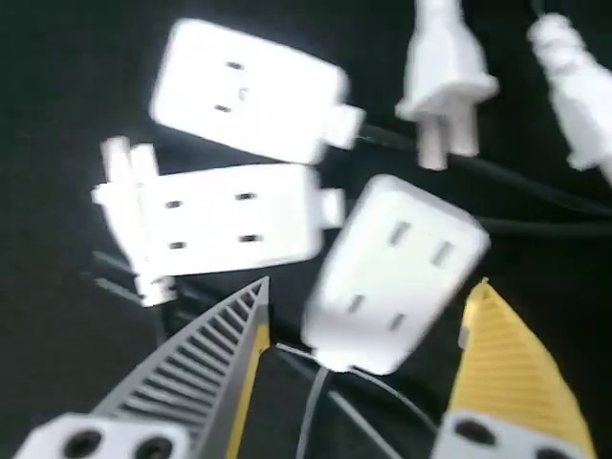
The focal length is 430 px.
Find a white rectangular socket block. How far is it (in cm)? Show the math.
Position in the image: (402, 239)
Endpoints: (341, 370), (437, 197)
Span in the image = √((437 − 341)² + (370 − 197)²) = 198 px
Actual span ≈ 5.4 cm
Depth = focal length × actual span / span in the image = 430 × 5.4 / 198 = 11.7 cm
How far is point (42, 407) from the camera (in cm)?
16.7
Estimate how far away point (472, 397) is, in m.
0.08
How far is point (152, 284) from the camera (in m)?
0.14
